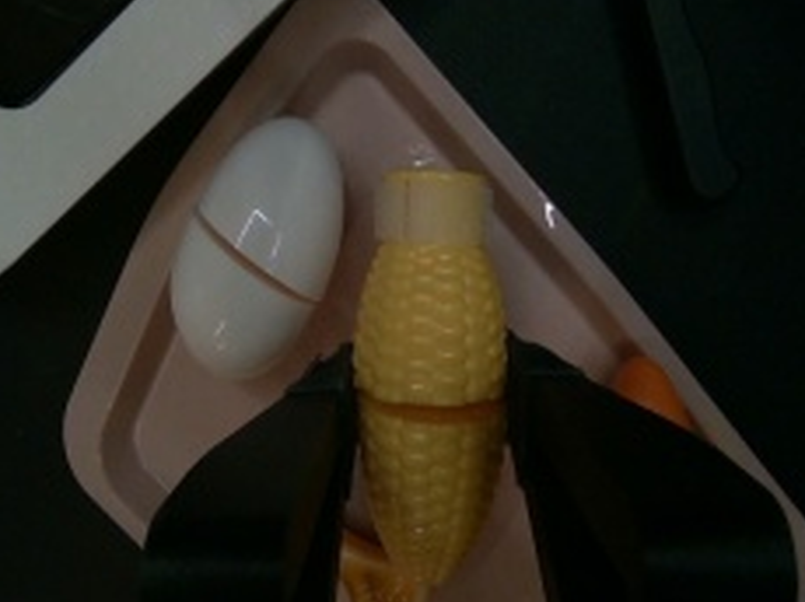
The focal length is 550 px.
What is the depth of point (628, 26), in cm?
16.6
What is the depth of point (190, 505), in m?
0.076
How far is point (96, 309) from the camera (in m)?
0.179
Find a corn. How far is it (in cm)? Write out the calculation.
Pixel: (428, 463)
Edges: (358, 378), (502, 378)
Apparent size = 502 − 358 = 144 px
Real size ≈ 3.3 cm
Depth = focal length × real size ÷ apparent size = 550 × 3.3 ÷ 144 = 12.6 cm
